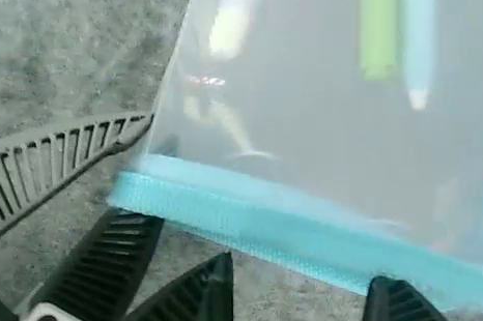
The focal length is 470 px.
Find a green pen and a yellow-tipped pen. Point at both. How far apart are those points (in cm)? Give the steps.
Green pen: pixel (379, 10), depth: about 21.7 cm
Yellow-tipped pen: pixel (233, 16), depth: about 21.3 cm
Gap in the image plane: about 6.7 cm
Depth gap = 21.7 - 21.3 = 0.4 cm
Total distance = sqrt(gap in the image plane^2 + depth gap^2) = sqrt(6.7^2 + 0.4^2) = 6.7 cm
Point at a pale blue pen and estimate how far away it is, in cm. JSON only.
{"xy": [421, 35], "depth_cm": 21.9}
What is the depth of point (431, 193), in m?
0.229
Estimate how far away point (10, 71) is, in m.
0.219
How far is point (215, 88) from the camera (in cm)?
21.9
